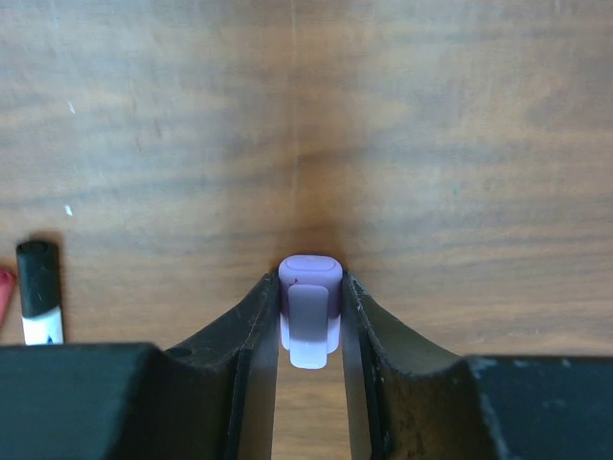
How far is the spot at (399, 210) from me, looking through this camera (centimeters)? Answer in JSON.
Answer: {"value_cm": 13.8}
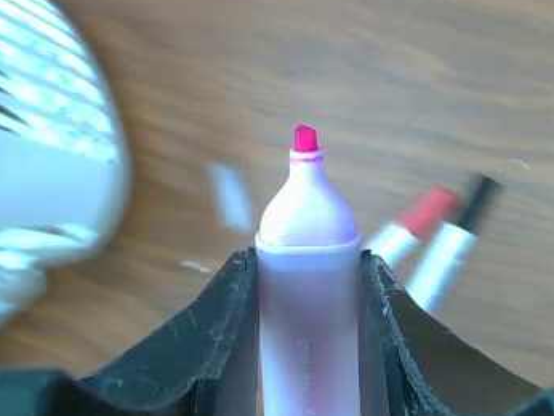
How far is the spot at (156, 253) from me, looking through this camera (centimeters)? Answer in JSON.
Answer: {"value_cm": 43.5}
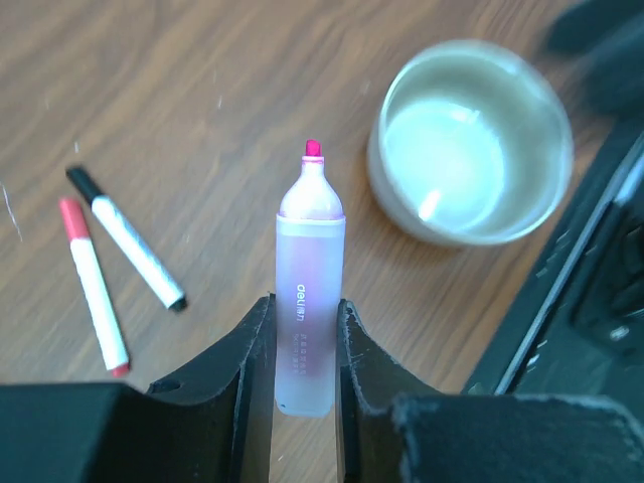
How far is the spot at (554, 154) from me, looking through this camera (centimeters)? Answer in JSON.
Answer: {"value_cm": 28.6}
